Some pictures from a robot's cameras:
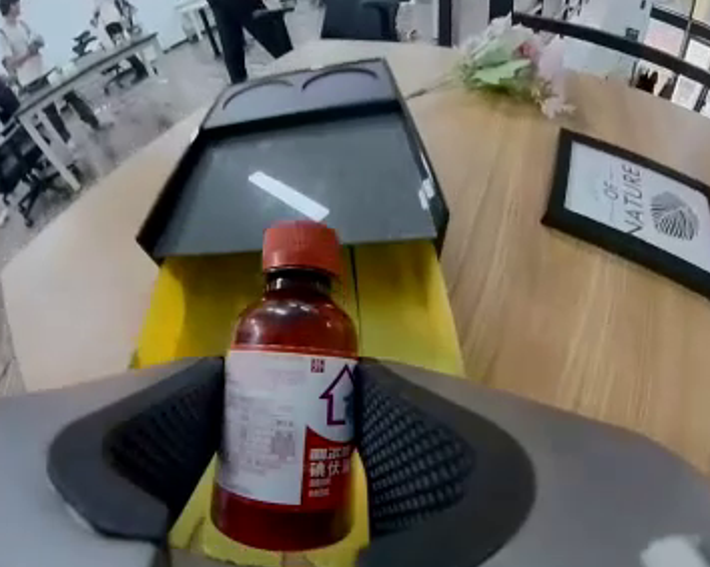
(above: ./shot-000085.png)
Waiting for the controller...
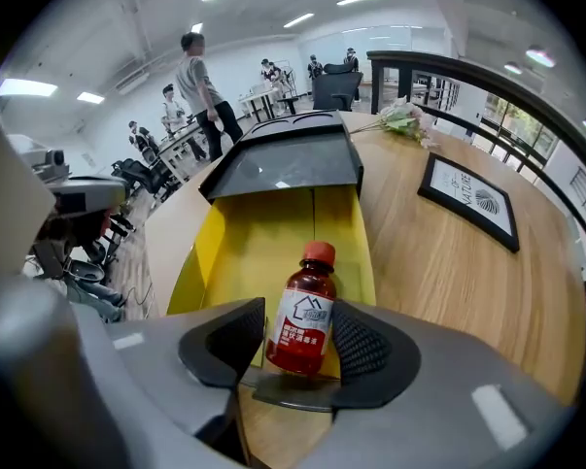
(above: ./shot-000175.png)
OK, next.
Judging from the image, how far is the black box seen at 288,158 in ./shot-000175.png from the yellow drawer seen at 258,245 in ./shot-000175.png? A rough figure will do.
approximately 5 inches
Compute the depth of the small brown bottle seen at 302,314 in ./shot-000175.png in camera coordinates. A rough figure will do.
approximately 4 inches
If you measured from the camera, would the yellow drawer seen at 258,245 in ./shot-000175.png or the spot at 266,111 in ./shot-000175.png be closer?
the yellow drawer seen at 258,245 in ./shot-000175.png
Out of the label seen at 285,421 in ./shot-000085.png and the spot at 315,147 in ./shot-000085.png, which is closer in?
the label seen at 285,421 in ./shot-000085.png
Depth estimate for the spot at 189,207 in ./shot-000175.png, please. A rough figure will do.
approximately 12 inches
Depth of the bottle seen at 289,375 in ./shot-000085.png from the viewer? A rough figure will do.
approximately 4 inches
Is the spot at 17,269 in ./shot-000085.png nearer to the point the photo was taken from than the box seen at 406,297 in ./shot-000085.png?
no
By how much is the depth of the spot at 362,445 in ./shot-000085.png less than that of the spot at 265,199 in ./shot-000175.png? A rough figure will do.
5 inches
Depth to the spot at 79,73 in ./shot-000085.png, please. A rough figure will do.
approximately 47 inches
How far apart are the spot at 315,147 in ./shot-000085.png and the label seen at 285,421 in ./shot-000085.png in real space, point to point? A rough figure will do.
approximately 8 inches
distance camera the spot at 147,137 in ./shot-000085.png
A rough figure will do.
approximately 78 inches
